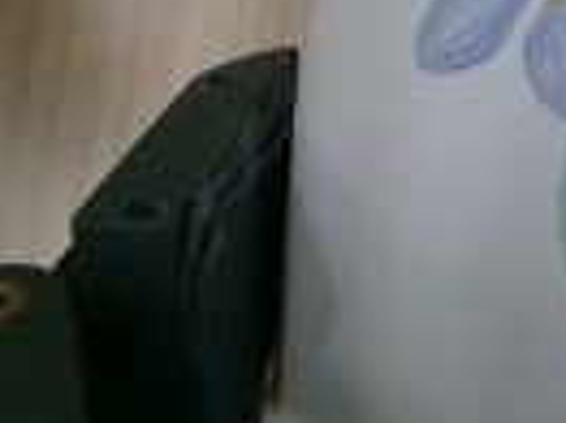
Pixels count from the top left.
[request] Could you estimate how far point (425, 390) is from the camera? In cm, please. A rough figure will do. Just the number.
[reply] 7
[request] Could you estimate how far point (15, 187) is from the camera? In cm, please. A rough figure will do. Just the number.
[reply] 20
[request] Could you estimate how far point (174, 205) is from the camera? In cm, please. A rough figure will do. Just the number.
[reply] 8
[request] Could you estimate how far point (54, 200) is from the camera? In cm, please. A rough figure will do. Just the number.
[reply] 20
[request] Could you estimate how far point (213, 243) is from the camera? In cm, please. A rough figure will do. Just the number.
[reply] 8
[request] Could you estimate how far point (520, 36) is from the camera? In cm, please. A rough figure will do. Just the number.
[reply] 6
